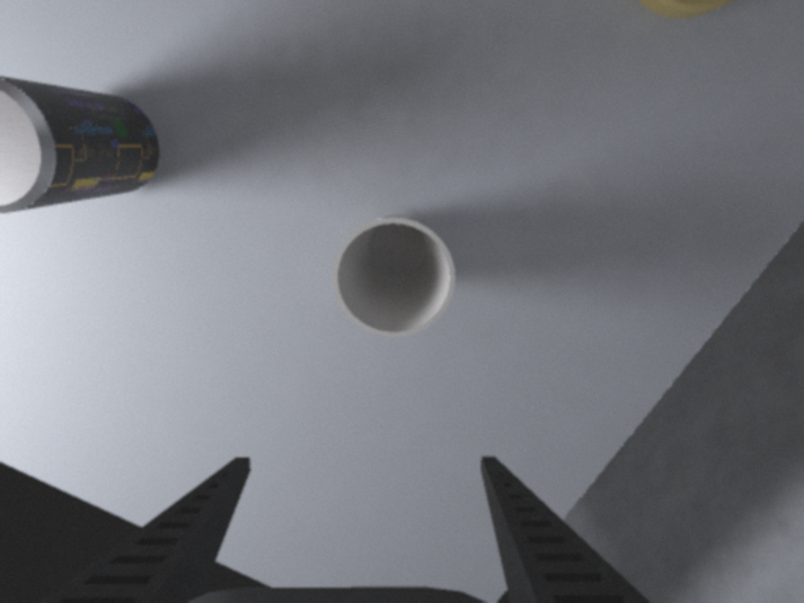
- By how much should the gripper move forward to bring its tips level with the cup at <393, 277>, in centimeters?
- Roughly 22.9 centimeters.
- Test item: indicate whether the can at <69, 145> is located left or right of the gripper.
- Left.
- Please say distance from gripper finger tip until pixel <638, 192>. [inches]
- Roughly 11.9 inches.
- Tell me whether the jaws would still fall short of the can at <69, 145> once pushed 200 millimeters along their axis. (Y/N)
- N.
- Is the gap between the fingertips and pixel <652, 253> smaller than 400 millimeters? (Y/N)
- Y.
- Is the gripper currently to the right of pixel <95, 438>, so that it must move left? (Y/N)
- Y.
